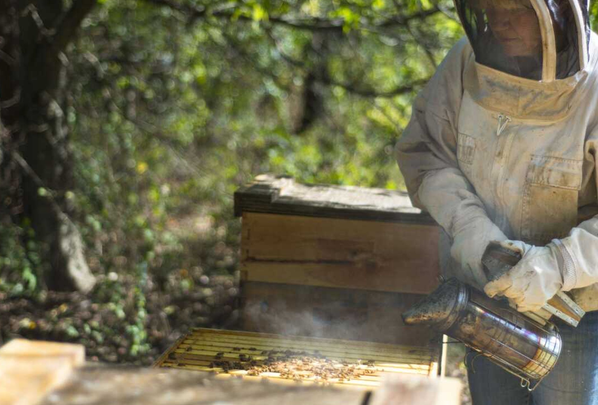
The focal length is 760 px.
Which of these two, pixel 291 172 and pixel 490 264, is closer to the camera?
pixel 490 264

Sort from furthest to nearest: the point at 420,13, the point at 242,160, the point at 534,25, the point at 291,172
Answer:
the point at 242,160 > the point at 291,172 > the point at 420,13 > the point at 534,25

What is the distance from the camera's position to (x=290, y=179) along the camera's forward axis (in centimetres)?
355

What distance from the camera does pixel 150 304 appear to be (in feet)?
18.2

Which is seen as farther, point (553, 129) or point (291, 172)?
point (291, 172)

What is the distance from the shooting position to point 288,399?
5.18 feet

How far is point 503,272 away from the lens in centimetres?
229

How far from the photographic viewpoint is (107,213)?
17.9ft

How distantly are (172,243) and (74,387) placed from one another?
4503mm

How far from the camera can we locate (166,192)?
20.9 ft

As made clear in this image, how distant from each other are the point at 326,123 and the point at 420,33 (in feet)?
15.9

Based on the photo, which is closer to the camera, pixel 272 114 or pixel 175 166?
pixel 175 166

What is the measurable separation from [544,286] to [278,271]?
1189 millimetres

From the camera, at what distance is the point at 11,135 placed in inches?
201

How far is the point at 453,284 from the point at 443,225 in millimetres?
260

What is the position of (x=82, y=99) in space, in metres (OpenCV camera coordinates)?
(-1.83, -0.86, 6.35)

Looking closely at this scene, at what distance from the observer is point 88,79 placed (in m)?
6.39

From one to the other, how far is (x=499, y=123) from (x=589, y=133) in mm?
283

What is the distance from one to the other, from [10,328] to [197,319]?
1291 mm

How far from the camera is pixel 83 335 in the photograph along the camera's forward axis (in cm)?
494

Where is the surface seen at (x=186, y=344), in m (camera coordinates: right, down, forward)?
(-0.39, 0.49, 2.63)

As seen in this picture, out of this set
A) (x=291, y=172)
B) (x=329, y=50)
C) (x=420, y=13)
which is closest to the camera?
(x=420, y=13)

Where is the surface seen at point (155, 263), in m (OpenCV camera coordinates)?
(-1.13, 0.48, 5.96)
